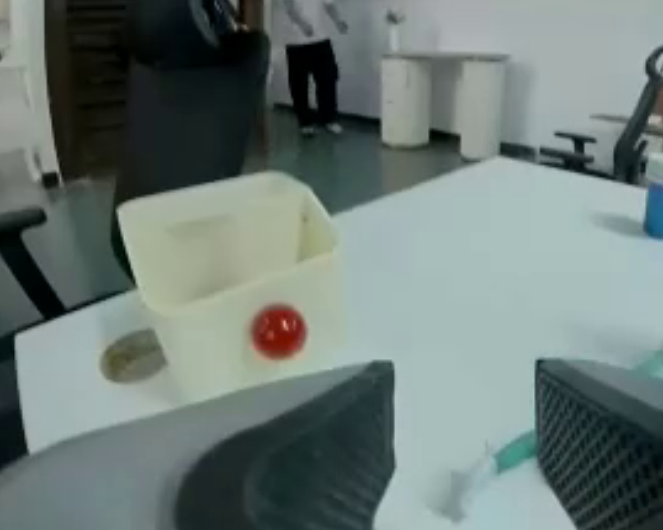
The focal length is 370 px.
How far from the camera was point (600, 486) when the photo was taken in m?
0.076

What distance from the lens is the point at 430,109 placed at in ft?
9.562

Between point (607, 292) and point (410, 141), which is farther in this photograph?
point (410, 141)

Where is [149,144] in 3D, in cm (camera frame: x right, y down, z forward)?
(-37.3, -22.2, 72.9)

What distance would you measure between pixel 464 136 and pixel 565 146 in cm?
73.4

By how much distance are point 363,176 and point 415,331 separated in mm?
2088

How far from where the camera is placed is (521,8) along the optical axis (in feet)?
6.450

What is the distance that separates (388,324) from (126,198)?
0.721 m

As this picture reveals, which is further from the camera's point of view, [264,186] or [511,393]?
[264,186]

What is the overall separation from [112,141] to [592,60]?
3547 millimetres

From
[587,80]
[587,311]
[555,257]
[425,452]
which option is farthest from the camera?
[587,80]

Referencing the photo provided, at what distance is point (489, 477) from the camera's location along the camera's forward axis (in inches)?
6.95

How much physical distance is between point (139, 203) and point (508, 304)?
293 mm

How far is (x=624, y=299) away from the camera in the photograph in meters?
0.271

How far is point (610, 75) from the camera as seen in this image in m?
1.694

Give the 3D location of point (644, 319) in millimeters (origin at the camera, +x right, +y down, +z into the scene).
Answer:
(256, 61, 245)

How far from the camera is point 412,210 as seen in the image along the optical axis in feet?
1.608

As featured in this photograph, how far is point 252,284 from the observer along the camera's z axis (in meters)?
0.207

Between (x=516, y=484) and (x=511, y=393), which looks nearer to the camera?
(x=516, y=484)

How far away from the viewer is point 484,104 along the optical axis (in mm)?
2188

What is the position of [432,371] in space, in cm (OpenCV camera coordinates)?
(6.6, 7.5, 25.2)

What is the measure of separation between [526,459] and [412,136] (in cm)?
286.7

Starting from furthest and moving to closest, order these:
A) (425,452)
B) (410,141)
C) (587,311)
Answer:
(410,141) > (587,311) > (425,452)
